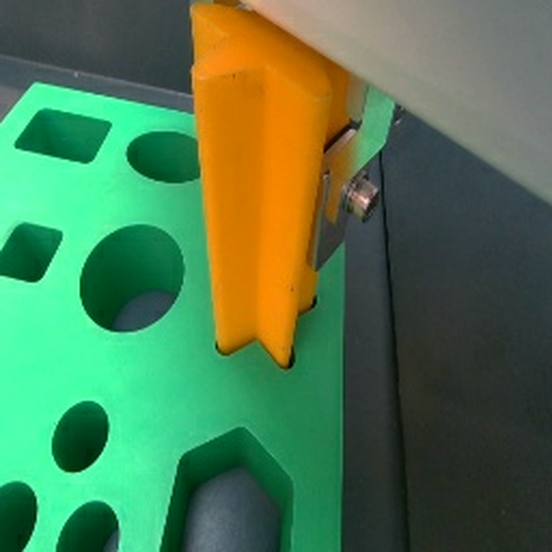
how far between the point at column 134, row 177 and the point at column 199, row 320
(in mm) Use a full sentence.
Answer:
As the crow flies, the point at column 134, row 177 to the point at column 199, row 320 is 92 millimeters.
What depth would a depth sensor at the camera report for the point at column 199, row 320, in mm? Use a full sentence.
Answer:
The point at column 199, row 320 has a depth from the camera of 164 millimeters.
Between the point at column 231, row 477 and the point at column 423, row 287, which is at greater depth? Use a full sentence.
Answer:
Between the point at column 231, row 477 and the point at column 423, row 287, the one lying at greater depth is the point at column 423, row 287.
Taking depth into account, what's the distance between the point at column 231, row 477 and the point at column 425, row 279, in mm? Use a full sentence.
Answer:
The segment joining the point at column 231, row 477 and the point at column 425, row 279 has a length of 159 millimeters.
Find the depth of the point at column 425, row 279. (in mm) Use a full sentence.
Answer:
In this image, the depth of the point at column 425, row 279 is roughly 229 millimeters.
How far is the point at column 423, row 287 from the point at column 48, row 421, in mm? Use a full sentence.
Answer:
Measured point to point, the point at column 423, row 287 and the point at column 48, row 421 are 219 millimeters apart.
